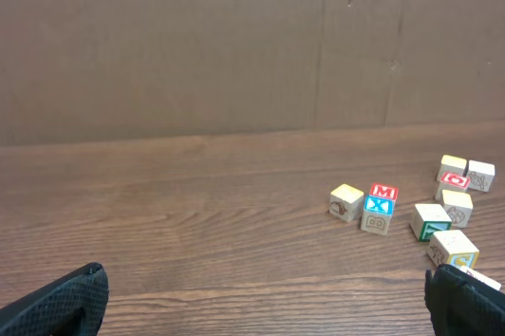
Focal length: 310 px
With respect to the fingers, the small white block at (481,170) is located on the right.
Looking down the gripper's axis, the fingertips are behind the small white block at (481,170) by 30.5cm.
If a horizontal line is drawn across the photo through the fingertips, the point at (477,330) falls below it.
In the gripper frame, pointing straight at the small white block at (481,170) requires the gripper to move down.
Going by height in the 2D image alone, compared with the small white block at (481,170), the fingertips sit lower.
